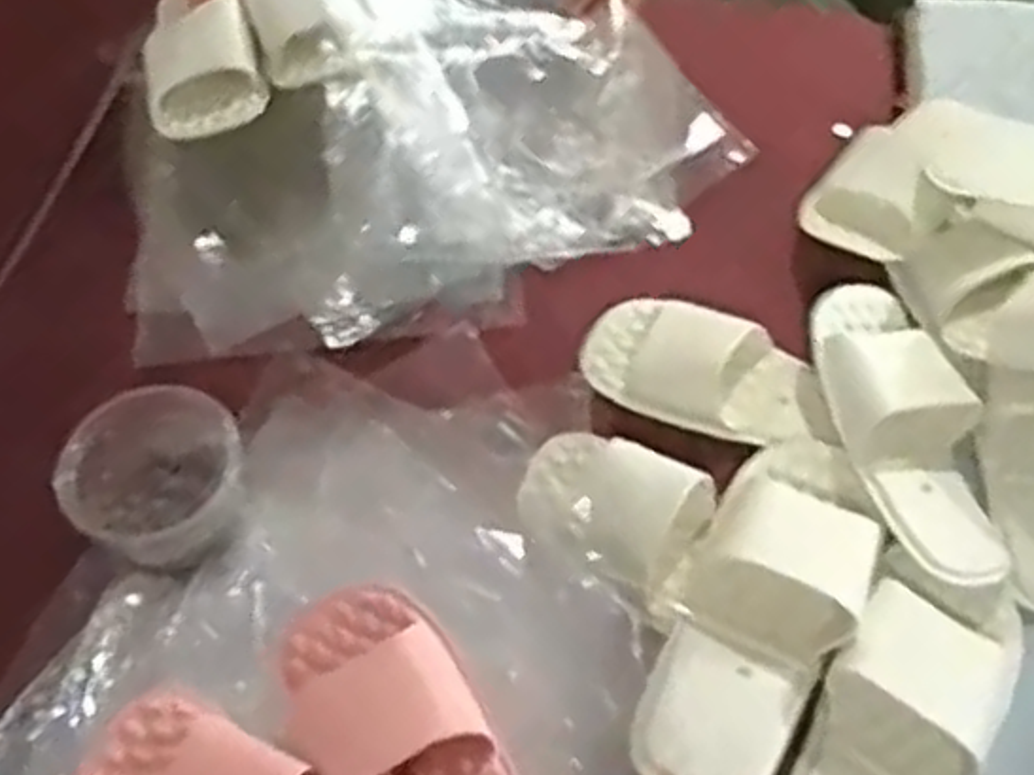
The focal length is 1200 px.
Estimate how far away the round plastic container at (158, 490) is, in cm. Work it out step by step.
Opposite edges: (51, 478), (241, 478)
Actual span: about 12.6 cm
Apparent span = 241 - 51 = 190 px
Distance from the camera = focal length * actual span / apparent span = 1200 * 12.6 / 190 = 79.6 cm
